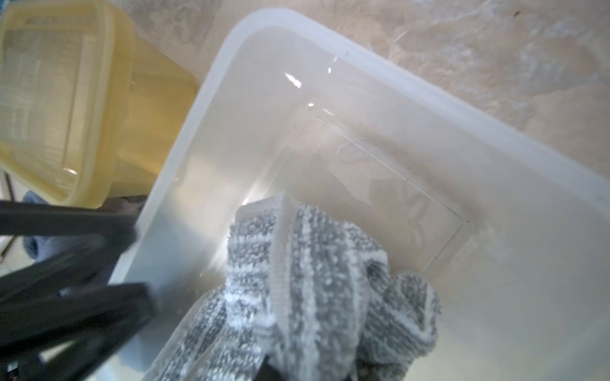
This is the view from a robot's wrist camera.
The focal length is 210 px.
Checking: how far is point (x=458, y=238) from my camera right now in cm? Return JSON.
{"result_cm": 10.9}

distance camera point (x=365, y=123)
Give it in cm. Return JSON.
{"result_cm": 12.8}

How far from the camera would you say point (x=514, y=330) is in cm? Return JSON.
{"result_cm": 10.0}

Quick one: depth of point (x=401, y=58) in cm? Return JSON.
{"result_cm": 12.3}

If you stretched a string from point (x=445, y=188) straight to point (x=431, y=216), how long would it be in cm? Return JSON.
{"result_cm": 1.5}

depth of point (x=445, y=188)
Give it in cm. Return JSON.
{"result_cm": 11.2}

What distance is point (x=357, y=134) from the camera at in cm? Return JSON.
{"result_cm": 13.0}

What's the distance from my viewpoint to point (x=431, y=216) in cm? Return JSON.
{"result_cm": 11.4}

